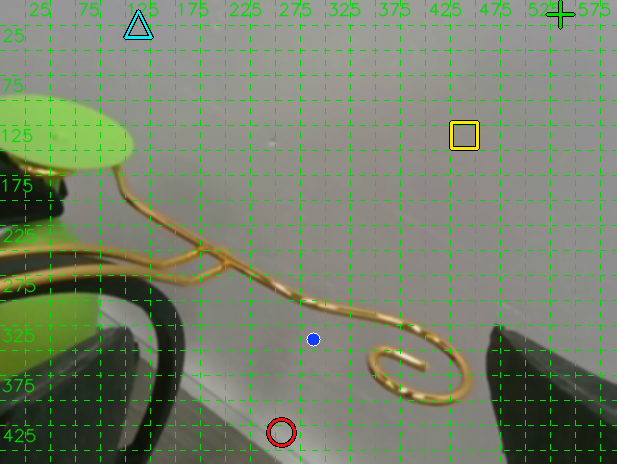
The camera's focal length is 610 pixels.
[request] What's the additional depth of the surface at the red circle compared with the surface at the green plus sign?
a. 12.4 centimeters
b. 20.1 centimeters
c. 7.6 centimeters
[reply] b.
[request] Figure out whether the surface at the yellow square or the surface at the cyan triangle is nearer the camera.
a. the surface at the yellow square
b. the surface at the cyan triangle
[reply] a.
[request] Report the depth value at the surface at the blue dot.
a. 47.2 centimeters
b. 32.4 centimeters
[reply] a.
